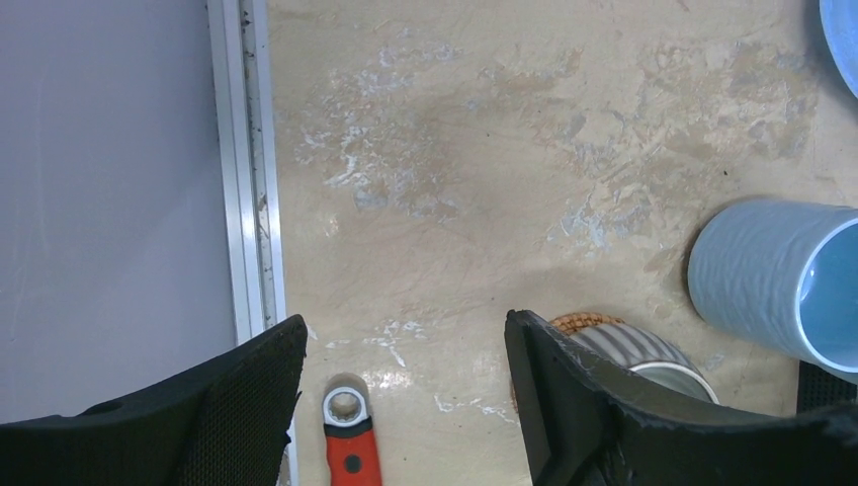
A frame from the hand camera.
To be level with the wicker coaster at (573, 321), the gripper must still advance nine centimetres.
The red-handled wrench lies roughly nineteen centimetres from the fingertips.
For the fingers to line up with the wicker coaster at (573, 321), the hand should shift eleven centimetres to the right.
